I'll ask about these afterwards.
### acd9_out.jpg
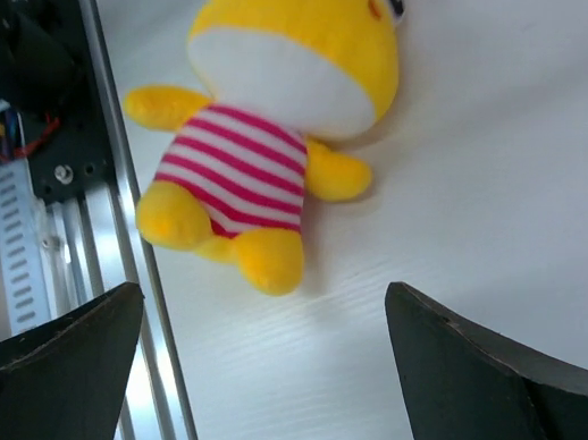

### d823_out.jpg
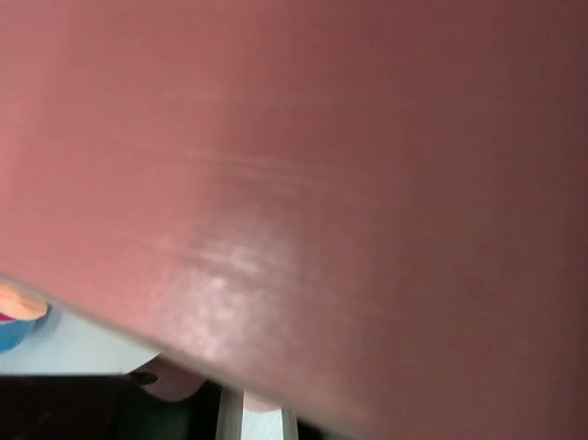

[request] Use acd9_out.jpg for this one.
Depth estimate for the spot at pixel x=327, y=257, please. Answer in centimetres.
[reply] Close to 27.3 centimeters.
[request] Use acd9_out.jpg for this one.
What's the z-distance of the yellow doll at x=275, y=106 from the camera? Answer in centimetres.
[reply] Approximately 23.1 centimeters.
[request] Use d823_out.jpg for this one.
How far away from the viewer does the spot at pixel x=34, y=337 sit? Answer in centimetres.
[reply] Looks like 30.9 centimeters.
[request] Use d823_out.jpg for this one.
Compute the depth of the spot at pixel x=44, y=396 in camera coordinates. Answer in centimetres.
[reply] The spot at pixel x=44, y=396 sits about 3.2 centimeters away.
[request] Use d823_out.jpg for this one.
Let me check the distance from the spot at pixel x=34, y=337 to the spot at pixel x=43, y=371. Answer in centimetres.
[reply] Around 2.6 centimeters.
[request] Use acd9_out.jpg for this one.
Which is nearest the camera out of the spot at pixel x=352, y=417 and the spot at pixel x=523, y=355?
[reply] Should be the spot at pixel x=523, y=355.
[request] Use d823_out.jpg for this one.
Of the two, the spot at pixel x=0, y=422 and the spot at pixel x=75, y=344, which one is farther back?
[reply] The spot at pixel x=75, y=344 is further.
